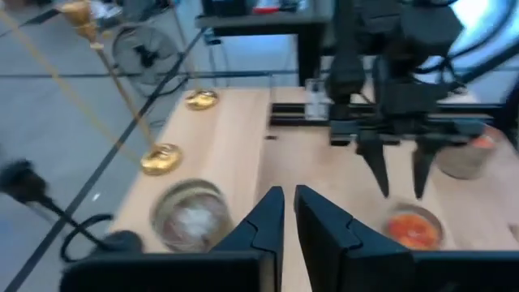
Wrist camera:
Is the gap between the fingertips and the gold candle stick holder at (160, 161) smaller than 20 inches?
Yep.
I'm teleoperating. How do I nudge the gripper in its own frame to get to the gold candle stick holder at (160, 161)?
Left by 6.8 inches, down by 4.1 inches and forward by 11.4 inches.
